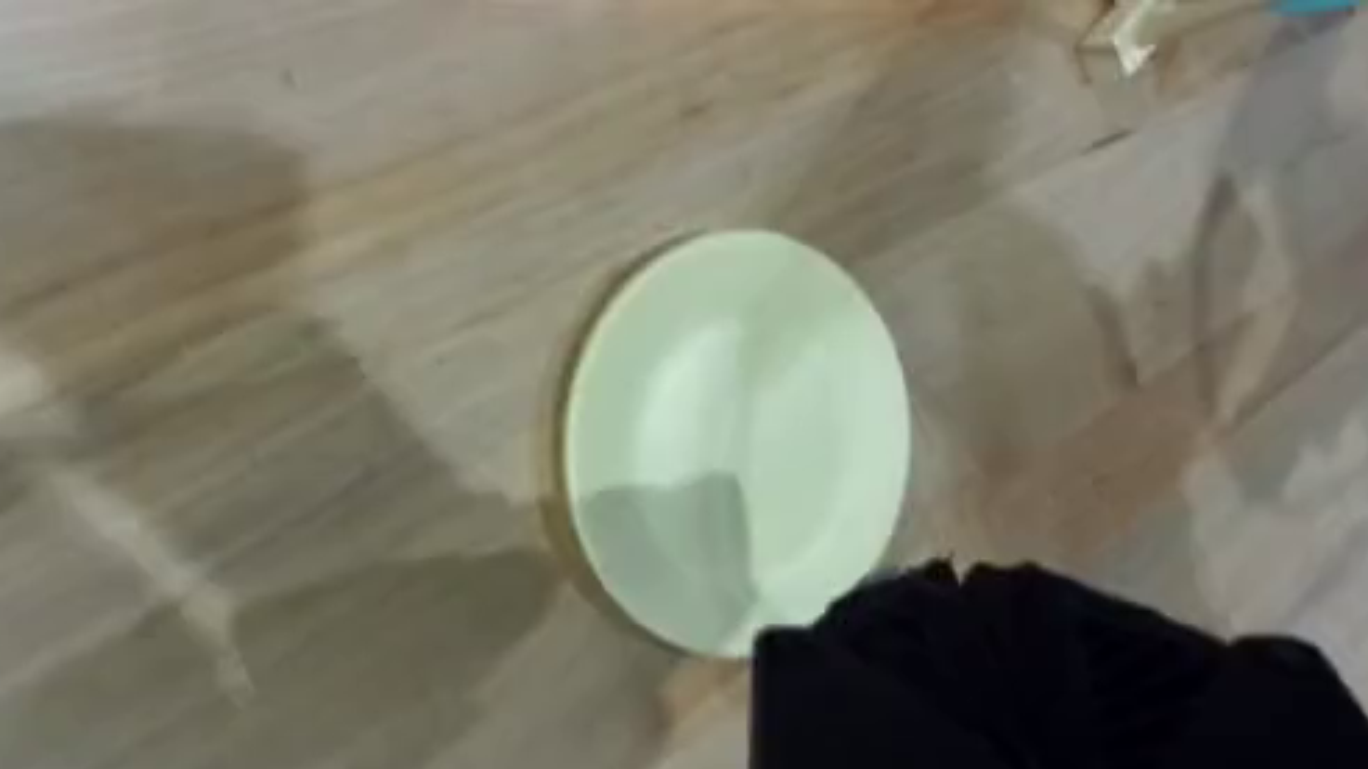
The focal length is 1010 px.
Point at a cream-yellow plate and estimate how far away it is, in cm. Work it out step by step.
Pixel: (739, 402)
Opposite edges: (736, 232), (736, 656)
Apparent size = 656 - 232 = 424 px
Physical size: about 11.4 cm
Distance from the camera = focal length * physical size / apparent size = 1010 * 11.4 / 424 = 27.2 cm
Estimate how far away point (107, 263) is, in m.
0.194
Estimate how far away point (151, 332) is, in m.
0.199
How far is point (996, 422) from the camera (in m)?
0.344
